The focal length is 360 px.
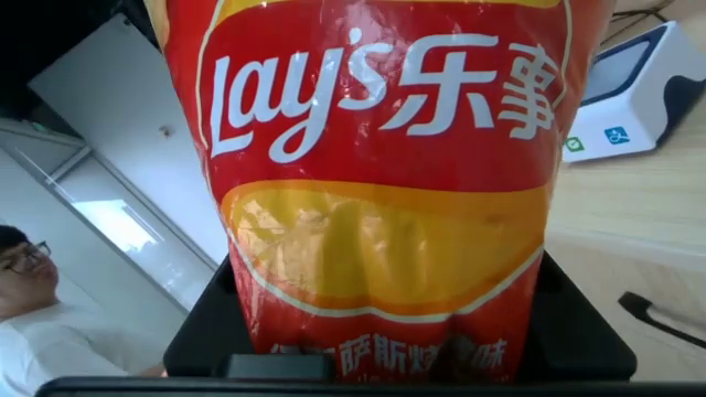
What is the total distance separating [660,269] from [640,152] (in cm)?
13.2

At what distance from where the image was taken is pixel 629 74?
323mm

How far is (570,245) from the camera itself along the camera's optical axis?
1.055ft

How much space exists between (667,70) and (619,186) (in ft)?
0.373

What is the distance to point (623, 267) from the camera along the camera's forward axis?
278 millimetres

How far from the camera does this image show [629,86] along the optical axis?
0.312 m

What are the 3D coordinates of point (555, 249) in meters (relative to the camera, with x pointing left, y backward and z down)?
(-0.201, -0.354, 0.049)

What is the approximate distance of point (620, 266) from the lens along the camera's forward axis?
28.1 cm

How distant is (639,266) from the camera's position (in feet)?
0.854

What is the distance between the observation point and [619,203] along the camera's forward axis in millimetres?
300

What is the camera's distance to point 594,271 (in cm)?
32.6

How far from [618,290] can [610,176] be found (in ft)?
0.338

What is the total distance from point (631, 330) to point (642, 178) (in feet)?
0.551

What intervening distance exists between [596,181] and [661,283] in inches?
4.64

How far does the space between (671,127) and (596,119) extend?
0.189ft

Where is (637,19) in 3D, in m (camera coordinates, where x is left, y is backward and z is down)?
(-0.448, -0.561, -0.286)

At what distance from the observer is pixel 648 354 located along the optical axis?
0.384 m

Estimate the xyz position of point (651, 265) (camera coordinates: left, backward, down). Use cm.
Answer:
(-20.8, -24.9, 4.5)
